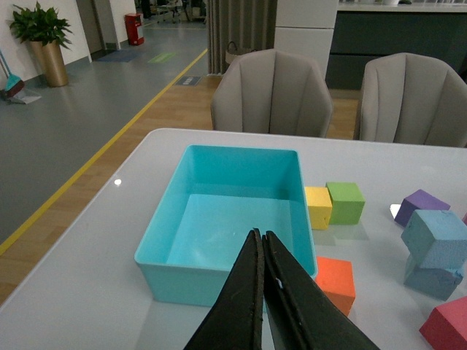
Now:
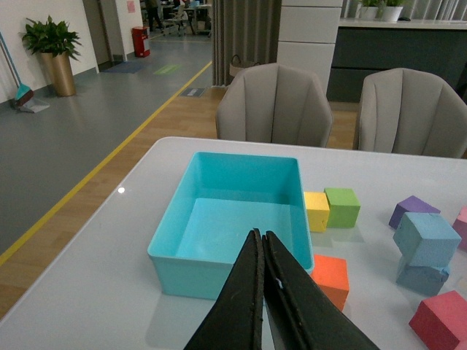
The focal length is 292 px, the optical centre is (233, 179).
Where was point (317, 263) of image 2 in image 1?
[321, 267]
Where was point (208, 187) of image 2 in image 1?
[203, 182]
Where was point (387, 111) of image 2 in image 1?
[390, 98]
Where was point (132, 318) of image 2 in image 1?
[120, 328]
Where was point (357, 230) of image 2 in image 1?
[361, 227]
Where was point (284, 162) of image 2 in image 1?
[283, 154]
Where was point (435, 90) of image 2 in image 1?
[439, 75]
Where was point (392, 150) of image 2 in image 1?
[394, 139]
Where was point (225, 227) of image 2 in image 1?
[221, 225]
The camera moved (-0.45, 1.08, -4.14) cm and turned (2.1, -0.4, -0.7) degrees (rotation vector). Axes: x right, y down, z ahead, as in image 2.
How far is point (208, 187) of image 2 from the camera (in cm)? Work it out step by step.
Match in image 1: (203, 182)
Lens distortion: small
With the camera's turn undone = (203, 182) rotated by (-2.1, 0.4, 0.7) degrees = (205, 192)
Shift in y = 192 - 187 = 5 px, too small to triangulate
Depth by eye ≈ 72.9 cm
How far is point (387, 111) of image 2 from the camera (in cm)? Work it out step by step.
Match in image 1: (390, 98)
Lens distortion: small
With the camera's turn undone = (390, 98) rotated by (-2.1, 0.4, 0.7) degrees = (392, 111)
Shift in x = 392 - 387 = 5 px, too small to triangulate
Depth by eye ≈ 104.1 cm
